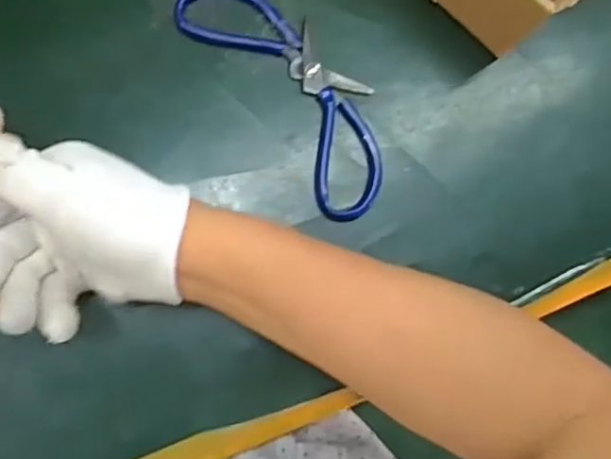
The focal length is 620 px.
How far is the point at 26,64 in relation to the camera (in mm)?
365

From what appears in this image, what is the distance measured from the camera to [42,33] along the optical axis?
1.203 feet

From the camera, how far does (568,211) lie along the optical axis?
1.275 feet

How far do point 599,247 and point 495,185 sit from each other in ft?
0.23

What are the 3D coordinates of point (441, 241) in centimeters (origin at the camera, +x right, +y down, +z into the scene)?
(8.1, 0.6, 38.5)

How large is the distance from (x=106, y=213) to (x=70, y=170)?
0.03 m

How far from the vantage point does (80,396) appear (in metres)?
0.36

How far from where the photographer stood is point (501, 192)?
390 millimetres

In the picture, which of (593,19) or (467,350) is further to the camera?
(593,19)

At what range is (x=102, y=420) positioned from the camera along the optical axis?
0.36 m

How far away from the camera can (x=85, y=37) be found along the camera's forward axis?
37.0 centimetres

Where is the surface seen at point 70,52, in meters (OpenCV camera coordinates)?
(-0.145, -0.110, 0.368)

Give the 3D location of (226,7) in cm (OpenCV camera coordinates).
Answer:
(-5.0, -13.9, 37.7)

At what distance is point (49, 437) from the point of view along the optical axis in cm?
35.5

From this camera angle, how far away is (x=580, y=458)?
0.32m

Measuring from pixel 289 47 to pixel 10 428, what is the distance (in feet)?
0.90

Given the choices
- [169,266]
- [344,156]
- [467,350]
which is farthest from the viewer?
[344,156]

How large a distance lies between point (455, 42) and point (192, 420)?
0.28 m

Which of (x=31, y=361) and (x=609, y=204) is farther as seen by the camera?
(x=609, y=204)

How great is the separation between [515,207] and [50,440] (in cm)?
30.6

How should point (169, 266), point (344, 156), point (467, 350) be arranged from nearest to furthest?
point (169, 266) → point (467, 350) → point (344, 156)

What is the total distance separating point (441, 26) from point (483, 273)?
15.6 cm
